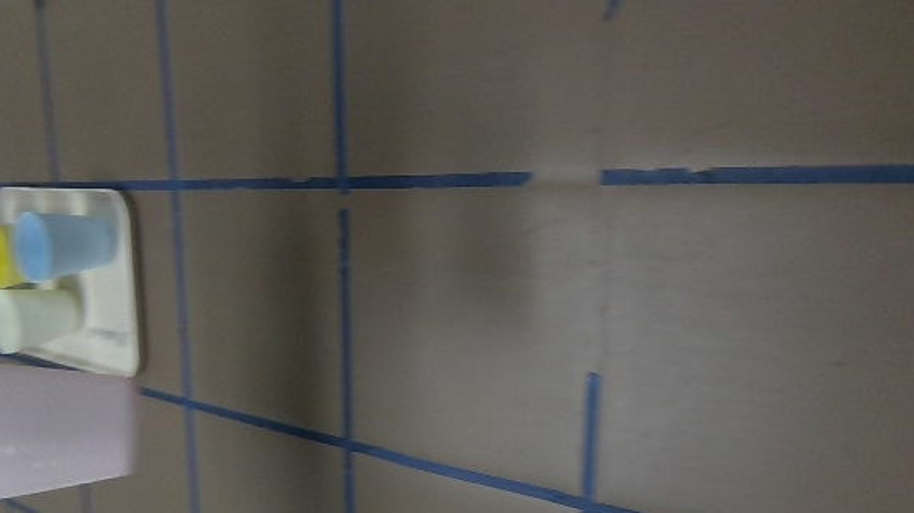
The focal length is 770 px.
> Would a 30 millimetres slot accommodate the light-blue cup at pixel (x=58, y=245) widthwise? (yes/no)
No
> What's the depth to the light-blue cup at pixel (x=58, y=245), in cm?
83.0
